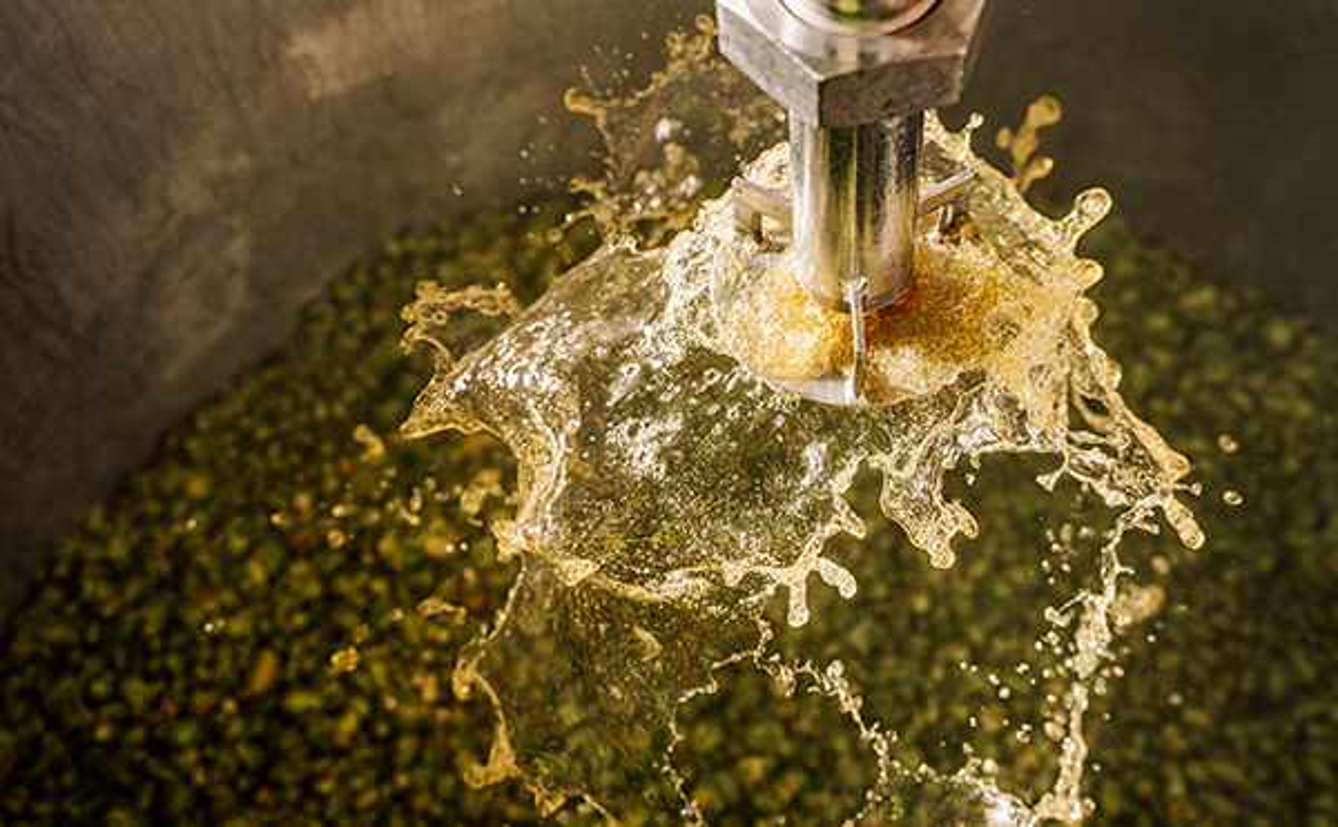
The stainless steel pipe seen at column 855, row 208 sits 268 millimeters from the camera.
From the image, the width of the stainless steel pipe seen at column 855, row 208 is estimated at 30 millimeters.
